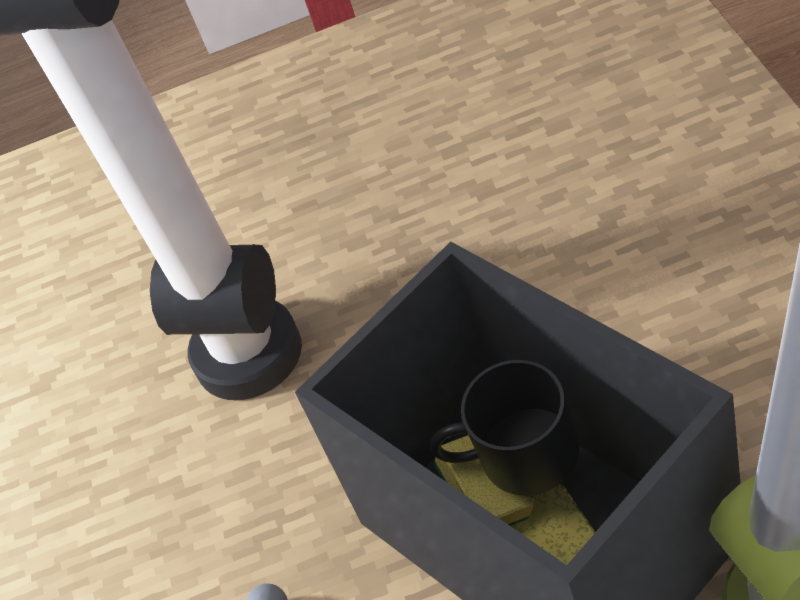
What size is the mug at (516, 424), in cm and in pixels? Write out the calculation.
Real span ~ 11.4 cm
Opposite edges: (463, 398), (577, 455)
Span in pixels = sqrt((577 - 463)**2 + (455 - 398)**2) = 127 px
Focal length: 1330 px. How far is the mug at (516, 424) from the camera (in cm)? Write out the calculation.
Distance from the camera = focal length * real span / span in pixels = 1330 * 11.4 / 127 = 119.4 cm
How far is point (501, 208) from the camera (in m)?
1.51
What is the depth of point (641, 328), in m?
1.36
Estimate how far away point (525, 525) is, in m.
1.21
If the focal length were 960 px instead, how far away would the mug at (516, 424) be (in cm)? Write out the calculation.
Distance from the camera = focal length * real span / span in pixels = 960 * 11.4 / 127 = 86.2 cm
